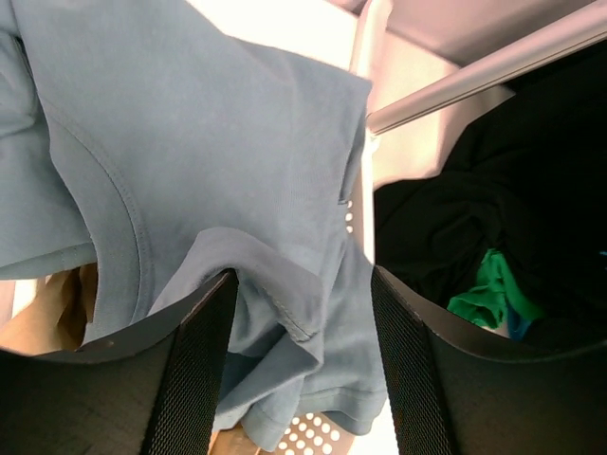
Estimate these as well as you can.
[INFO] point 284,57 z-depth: 0.27 m.
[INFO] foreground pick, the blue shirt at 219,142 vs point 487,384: Point 487,384.
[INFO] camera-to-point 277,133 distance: 0.25 m.
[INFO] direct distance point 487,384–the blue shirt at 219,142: 0.21 m.
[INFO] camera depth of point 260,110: 0.25 m.
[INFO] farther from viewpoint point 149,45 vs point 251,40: Point 251,40.
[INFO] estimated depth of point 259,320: 0.19 m.
